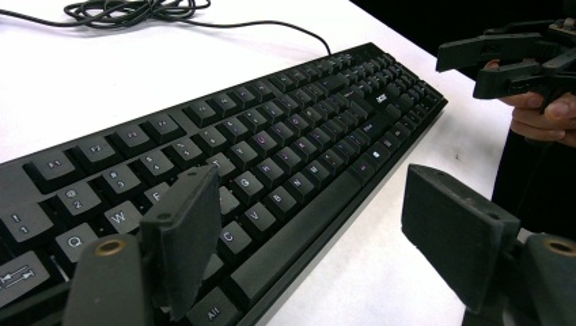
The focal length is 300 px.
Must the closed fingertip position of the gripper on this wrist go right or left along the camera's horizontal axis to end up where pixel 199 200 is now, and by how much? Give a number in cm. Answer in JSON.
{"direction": "left", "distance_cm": 3.4}

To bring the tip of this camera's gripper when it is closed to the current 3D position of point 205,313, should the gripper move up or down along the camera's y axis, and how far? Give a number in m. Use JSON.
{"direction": "down", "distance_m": 0.055}

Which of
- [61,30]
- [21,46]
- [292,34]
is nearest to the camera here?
[21,46]

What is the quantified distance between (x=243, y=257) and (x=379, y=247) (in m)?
0.100

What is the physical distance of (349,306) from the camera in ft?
0.541

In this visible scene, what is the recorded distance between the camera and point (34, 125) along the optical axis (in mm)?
169

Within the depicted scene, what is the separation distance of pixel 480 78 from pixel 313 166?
15.3 cm

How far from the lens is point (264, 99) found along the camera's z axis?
0.228m

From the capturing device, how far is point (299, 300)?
15.8 centimetres

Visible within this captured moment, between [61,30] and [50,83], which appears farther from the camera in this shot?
[61,30]

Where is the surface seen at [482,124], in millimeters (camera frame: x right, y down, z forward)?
(262, -52, 393)

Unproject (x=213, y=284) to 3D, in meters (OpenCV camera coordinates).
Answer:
(-0.034, 0.055, 0.133)

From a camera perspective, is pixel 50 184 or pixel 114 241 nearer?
pixel 114 241

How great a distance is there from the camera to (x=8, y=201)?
0.123 m

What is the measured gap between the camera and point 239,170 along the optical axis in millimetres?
177

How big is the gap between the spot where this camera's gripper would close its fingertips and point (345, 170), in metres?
0.100

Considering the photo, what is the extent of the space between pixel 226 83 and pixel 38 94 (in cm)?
13.0

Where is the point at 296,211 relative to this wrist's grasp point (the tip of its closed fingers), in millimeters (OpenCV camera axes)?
(-4, 21, 63)

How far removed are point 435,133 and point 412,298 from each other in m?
0.208

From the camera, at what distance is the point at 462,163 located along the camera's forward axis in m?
0.309

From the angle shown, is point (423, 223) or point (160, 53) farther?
point (160, 53)

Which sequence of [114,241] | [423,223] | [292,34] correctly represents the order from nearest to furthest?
[114,241], [423,223], [292,34]

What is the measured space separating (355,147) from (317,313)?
0.401 feet

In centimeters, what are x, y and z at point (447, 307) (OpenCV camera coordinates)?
(10.2, 9.2, 18.6)

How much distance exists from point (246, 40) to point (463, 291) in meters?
0.309

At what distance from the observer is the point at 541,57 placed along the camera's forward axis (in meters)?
0.265

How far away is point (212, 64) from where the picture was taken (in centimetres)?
26.9
